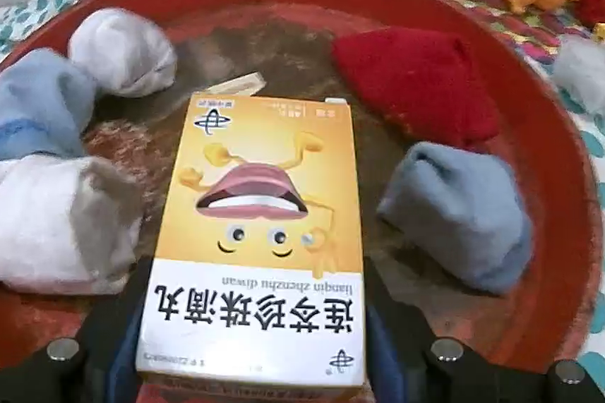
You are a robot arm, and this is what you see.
Query: How much is the width of the yellow medicine box? Reply in plain English.
Result: To grasp the yellow medicine box, the gripper must open about 49 millimeters.
Query: Report the depth value at the round red tray. Reply in plain English.
Result: The distance between the lens and the round red tray is 165 millimeters.
